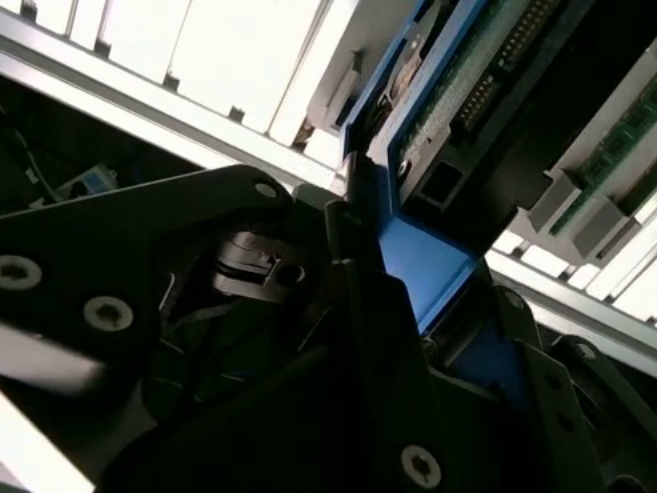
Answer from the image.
Q: How far is the blue bracket seen at [432, 272] from where the picture was taken (m)? Reply in plain English.
A: 0.125 m, roughly.
Q: How far is pixel [236, 389] from where the picture was taken (m)? Reply in plain English.
A: 0.073 m, roughly.
Q: How far is pixel [180, 135] from where the picture was taken (m)? Reply in plain English.
A: 0.321 m, roughly.
Q: How far is pixel [579, 1] from where the picture was taken (m)? Reply in plain English.
A: 0.097 m, roughly.
Q: How far is pixel [85, 145] from where the picture was taken (m)? Reply in plain English.
A: 1.236 m, roughly.
Q: How far is pixel [147, 11] from where the picture was taken (m)? Reply in plain English.
A: 0.286 m, roughly.
Q: i need the depth for pixel [229, 217]
Report lengths in m. Reply in plain English.
A: 0.100 m from the camera.
